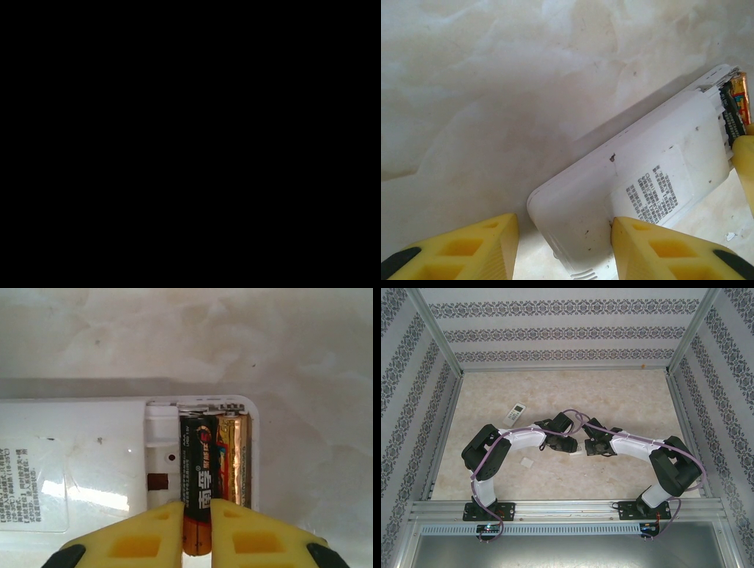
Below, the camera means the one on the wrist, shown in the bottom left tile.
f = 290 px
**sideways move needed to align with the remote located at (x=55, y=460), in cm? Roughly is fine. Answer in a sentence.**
The horizontal offset in the image from the tool tip to the remote located at (x=55, y=460) is 4 cm left.

